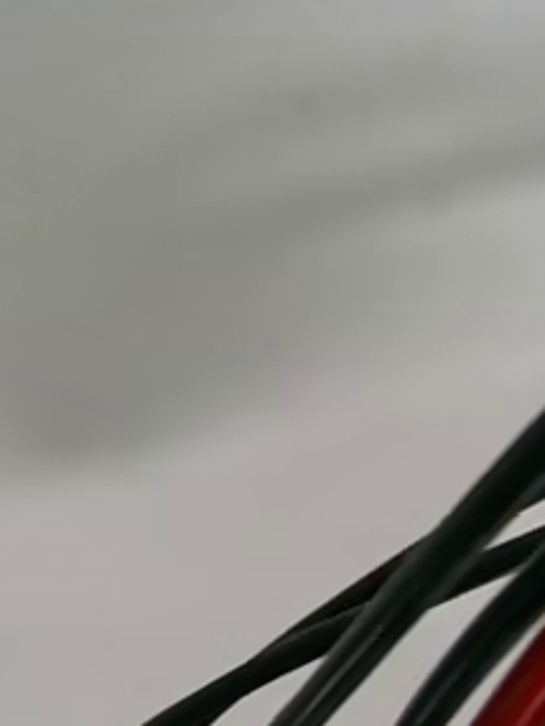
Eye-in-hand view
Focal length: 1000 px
Q1. Range to the surface at (322, 225)?
A) 11.9 centimetres
B) 6.5 centimetres
A1. A

Q2. what is distance of the surface at (543, 57) to the camera
A) 10.7 centimetres
B) 5.1 centimetres
A2. A

Q3. Give me the range from the camera to the surface at (64, 95).
A) 3.8 centimetres
B) 6.5 centimetres
C) 10.9 centimetres
D) 18.5 centimetres
A3. C

Q4. From where this photo was taken, how far away is the surface at (495, 77)?
A) 10.8 centimetres
B) 5.2 centimetres
A4. A

Q5. Between the surface at (322, 225) and the surface at (495, 77), how far is it?
A) 2.5 centimetres
B) 5.3 centimetres
A5. A

Q6. The surface at (347, 164) — depth?
A) 23.3 centimetres
B) 5.6 centimetres
C) 11.4 centimetres
A6. C

Q7. Measure how far the surface at (347, 164) and the surface at (543, 57) are from each other.
A) 3.5 centimetres
B) 2.3 centimetres
A7. B

Q8. Do you think the surface at (222, 503) or the surface at (238, 90) is closer to the camera?
A) the surface at (238, 90)
B) the surface at (222, 503)
A8. A

